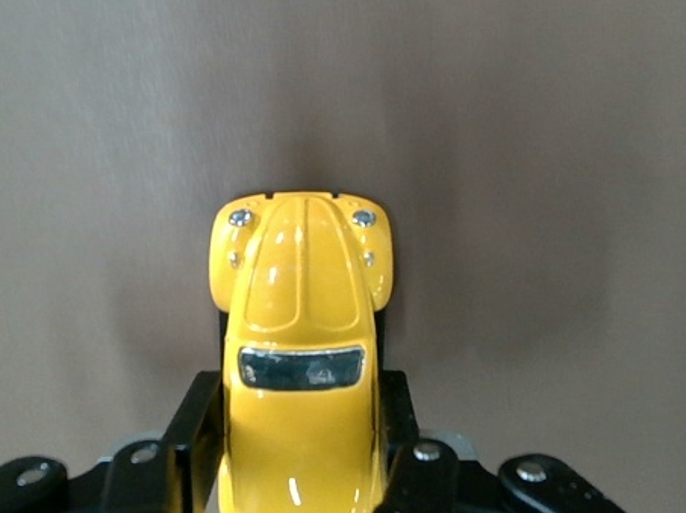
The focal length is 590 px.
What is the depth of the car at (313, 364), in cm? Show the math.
Real size: about 3.8 cm
Endpoints: (223, 364), (379, 364)
Apparent size = 379 - 223 = 156 px
Depth = focal length * real size / apparent size = 590 * 3.8 / 156 = 14.4 cm
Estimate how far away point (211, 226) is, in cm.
16.2
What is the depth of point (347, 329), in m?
0.141
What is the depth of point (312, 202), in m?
0.149
